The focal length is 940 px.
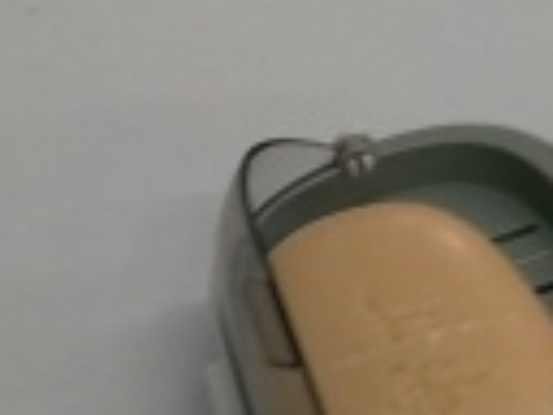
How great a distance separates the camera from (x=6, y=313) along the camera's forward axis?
228 mm

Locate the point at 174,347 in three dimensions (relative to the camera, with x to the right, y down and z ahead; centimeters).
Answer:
(-2.6, 3.5, 23.3)

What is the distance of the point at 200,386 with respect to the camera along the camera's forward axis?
227mm

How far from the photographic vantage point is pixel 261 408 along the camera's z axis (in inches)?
7.45

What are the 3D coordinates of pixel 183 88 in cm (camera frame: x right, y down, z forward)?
(-3.2, -3.9, 31.6)

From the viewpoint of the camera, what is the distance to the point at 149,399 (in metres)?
0.220

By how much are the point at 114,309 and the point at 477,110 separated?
168 millimetres

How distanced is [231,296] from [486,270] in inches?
2.21

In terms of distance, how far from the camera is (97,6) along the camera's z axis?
0.341m

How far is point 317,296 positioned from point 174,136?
109 mm

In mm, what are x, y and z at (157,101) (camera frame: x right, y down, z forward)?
(-39, -34, 308)

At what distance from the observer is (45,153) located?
0.276 m

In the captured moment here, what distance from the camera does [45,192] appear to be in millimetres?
263

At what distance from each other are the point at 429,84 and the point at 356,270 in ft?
0.523

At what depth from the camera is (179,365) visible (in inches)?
9.05

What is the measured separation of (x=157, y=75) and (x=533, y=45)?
0.159 metres

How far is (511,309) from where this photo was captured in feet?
0.677
